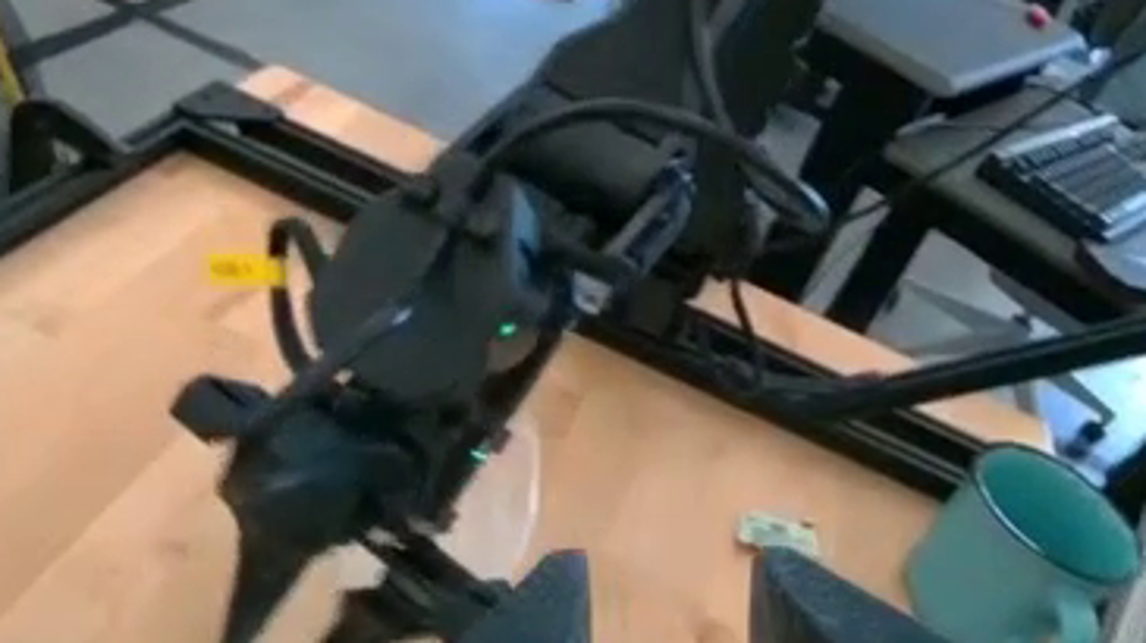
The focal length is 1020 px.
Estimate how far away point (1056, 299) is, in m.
1.015
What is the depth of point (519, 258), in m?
0.318
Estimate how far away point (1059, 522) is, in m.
0.623
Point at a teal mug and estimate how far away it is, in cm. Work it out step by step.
Position in the image: (1025, 553)
Edge pixels: (939, 513), (1097, 603)
Span in pixels = sqrt((1097 - 939)**2 + (603 - 513)**2) = 182 px
Actual span ~ 9.9 cm
Depth = focal length * actual span / span in pixels = 1020 * 9.9 / 182 = 55.5 cm
